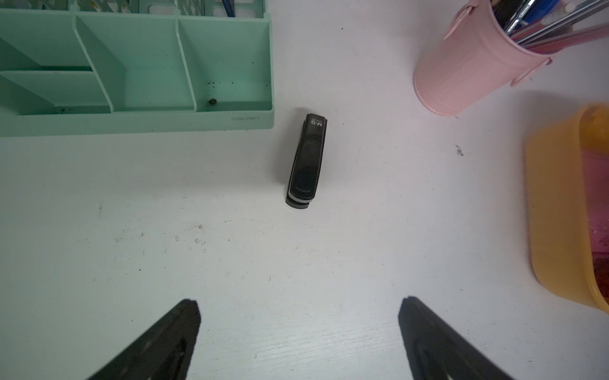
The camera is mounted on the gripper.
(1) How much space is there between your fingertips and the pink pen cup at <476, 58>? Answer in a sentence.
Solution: The separation between the fingertips and the pink pen cup at <476, 58> measures 298 millimeters.
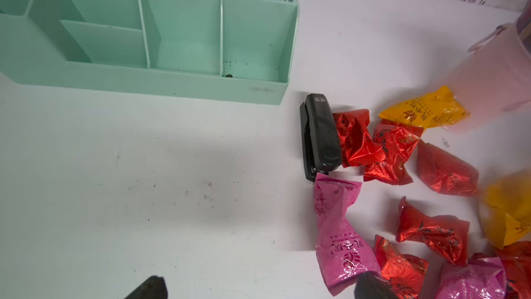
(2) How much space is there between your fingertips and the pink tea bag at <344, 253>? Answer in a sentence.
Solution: The separation between the fingertips and the pink tea bag at <344, 253> measures 118 millimeters.
